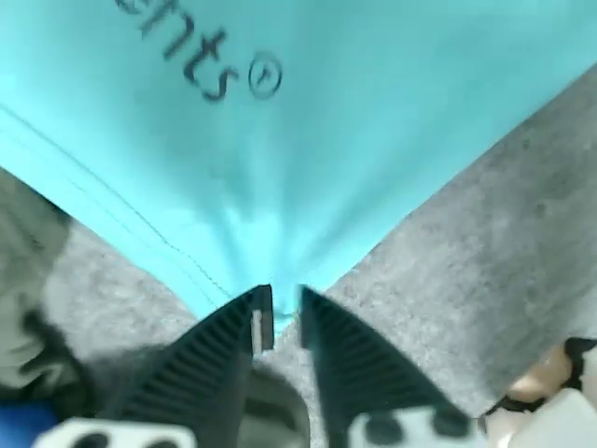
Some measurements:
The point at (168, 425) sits 0.079 m from the camera.
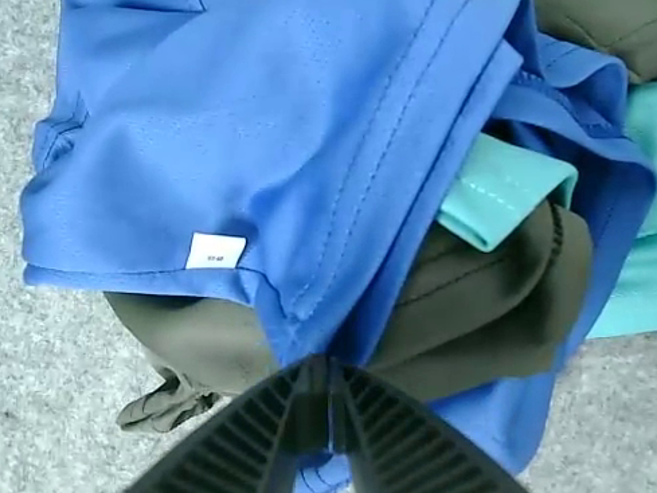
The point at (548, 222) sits 0.130 m from the camera.
